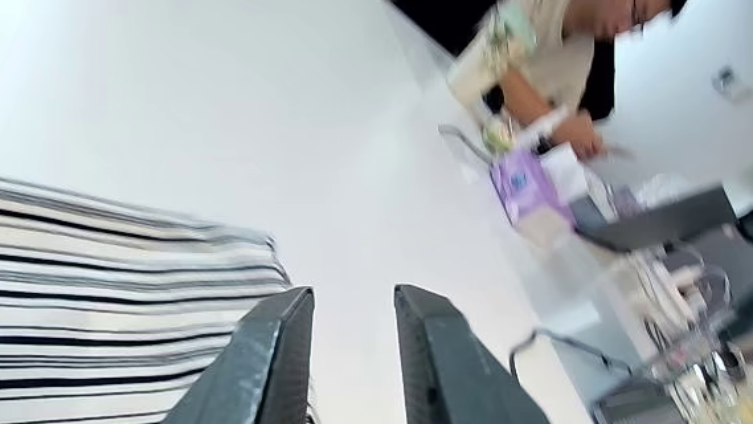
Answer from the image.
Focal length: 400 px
<question>In the picture, is the striped fabric near (86,308) further left or further right than the T-shirt near (556,69)?
A: left B: right</question>
<answer>A</answer>
<question>Pick the tissue box near (536,211) as your reference: is the striped fabric near (86,308) to the left or to the right in the frame?
A: right B: left</question>
<answer>B</answer>
<question>Hey, can you tell me whether the striped fabric near (86,308) is closer to the camera or farther from it than the tissue box near (536,211)?
A: farther B: closer</question>
<answer>B</answer>
<question>Measured from the tissue box near (536,211), is the T-shirt near (556,69) up or down in the camera frame?
A: down B: up</question>
<answer>B</answer>
<question>Destination is the T-shirt near (556,69). Moving the striped fabric near (86,308) there: closer to the camera or farther from the camera?
A: farther B: closer</question>
<answer>A</answer>
